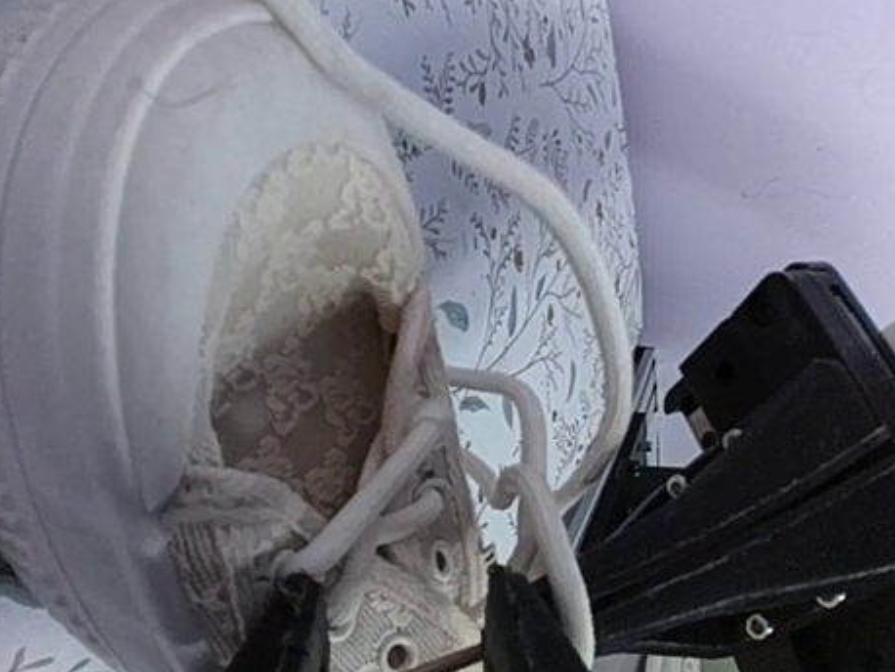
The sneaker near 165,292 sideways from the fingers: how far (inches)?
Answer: left 1.1 inches
